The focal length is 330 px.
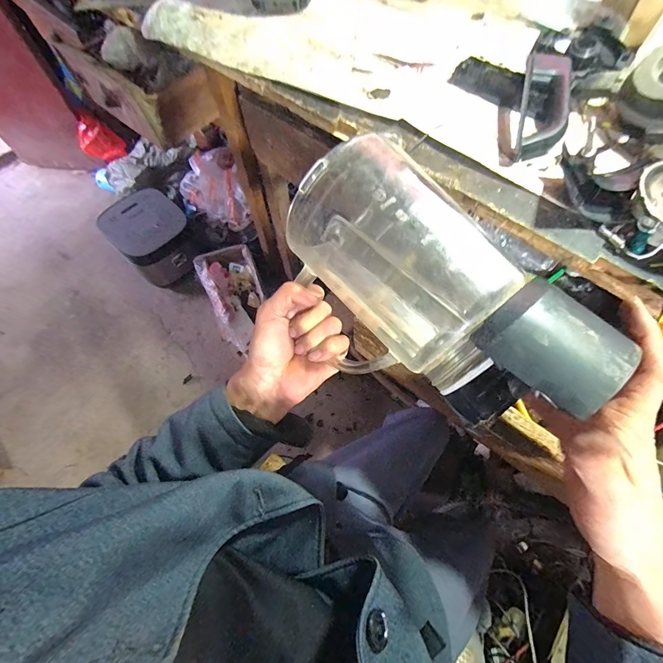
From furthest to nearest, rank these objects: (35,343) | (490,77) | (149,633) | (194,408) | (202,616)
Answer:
(35,343) > (490,77) > (194,408) > (202,616) > (149,633)

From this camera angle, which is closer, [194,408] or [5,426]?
[194,408]

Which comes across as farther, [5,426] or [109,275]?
[109,275]

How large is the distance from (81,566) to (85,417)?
3.820 feet

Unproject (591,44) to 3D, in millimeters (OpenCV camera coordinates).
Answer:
(353, -390, 450)

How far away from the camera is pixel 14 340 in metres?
1.221

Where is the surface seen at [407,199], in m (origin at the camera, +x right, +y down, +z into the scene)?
(0.055, -0.095, 0.239)

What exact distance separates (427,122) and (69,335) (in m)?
1.376

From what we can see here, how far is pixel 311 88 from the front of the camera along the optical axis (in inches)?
19.24

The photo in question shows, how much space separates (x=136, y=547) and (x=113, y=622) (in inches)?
1.50

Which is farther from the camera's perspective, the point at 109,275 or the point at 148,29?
the point at 109,275

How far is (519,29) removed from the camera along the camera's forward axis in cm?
52.7

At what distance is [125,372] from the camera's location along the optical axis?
3.775 ft

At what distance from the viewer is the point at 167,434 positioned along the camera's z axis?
0.352 metres

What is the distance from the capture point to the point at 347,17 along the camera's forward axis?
1.881 ft

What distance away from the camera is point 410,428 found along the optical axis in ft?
2.009

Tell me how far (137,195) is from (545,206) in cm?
130.7

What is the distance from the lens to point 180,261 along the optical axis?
3.982ft

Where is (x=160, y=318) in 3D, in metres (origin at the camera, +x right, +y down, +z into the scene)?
(-0.665, -0.052, 1.286)

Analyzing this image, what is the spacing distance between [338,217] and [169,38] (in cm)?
58.7

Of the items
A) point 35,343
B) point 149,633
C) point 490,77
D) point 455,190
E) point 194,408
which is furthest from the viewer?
point 35,343

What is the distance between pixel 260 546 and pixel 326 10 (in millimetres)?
820

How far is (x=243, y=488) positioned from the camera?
0.279 meters
